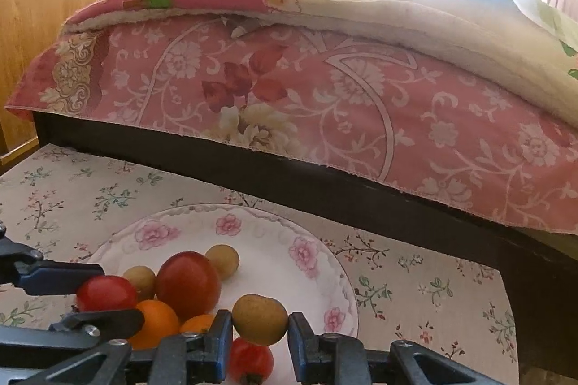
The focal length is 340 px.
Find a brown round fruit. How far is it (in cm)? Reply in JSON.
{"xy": [260, 318], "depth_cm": 13.5}
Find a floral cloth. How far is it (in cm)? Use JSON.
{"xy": [84, 191], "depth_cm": 32.2}
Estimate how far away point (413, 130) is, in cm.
23.3
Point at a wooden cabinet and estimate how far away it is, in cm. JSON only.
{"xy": [22, 34], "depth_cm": 51.8}
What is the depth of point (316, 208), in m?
0.300
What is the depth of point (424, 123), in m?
0.228
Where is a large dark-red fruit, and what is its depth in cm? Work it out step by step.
Pixel: (189, 285)
Endpoints: (169, 306), (210, 263)
Apparent size = √((210 - 169)² + (306 - 263)²) = 59 px
Physical size ≈ 3.7 cm
Depth = focal length · physical size / apparent size = 340 · 3.7 / 59 = 21.3 cm
